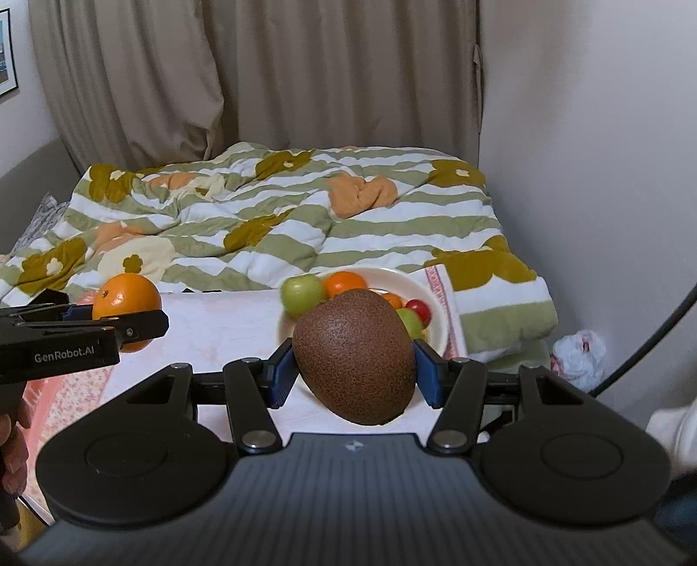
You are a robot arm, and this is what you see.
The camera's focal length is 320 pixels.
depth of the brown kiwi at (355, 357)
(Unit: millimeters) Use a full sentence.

The depth of the brown kiwi at (355, 357) is 113 mm.

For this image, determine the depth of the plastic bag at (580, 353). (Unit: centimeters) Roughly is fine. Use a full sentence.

Measured from the camera, the plastic bag at (580, 353) is 61 cm away.

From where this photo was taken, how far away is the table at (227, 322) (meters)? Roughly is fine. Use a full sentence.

Seen from the camera, the table at (227, 322) lies at a depth of 0.42 m.

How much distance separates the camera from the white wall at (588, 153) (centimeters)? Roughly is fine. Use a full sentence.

Relative to the camera, the white wall at (588, 153) sits at a depth of 58 cm.

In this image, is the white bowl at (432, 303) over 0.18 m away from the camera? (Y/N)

Y

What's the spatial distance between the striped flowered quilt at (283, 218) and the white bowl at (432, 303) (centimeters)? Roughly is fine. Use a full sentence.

distance from the striped flowered quilt at (283, 218) to the white bowl at (432, 303) is roughly 63 cm

